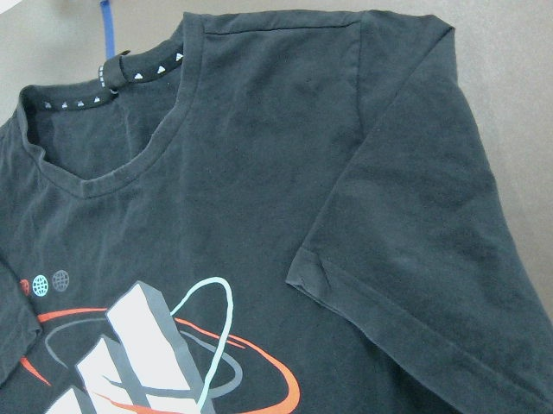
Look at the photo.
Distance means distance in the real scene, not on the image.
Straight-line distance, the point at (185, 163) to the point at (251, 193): 6.1 centimetres.
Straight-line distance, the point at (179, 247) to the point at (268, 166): 8.9 centimetres.
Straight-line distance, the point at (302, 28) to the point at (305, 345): 21.8 centimetres.
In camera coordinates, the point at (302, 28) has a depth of 28.7 centimetres.
